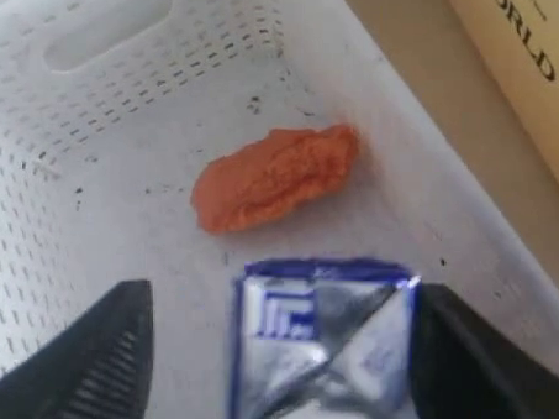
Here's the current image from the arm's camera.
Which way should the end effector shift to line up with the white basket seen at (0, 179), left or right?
left

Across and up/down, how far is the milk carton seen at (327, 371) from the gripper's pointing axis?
right: 0.9 centimeters / down: 2.1 centimeters

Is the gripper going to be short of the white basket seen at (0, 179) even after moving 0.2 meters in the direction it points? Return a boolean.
false

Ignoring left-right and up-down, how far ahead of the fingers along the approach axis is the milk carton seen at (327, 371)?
1.2 centimeters

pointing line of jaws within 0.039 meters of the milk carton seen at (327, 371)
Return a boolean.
true

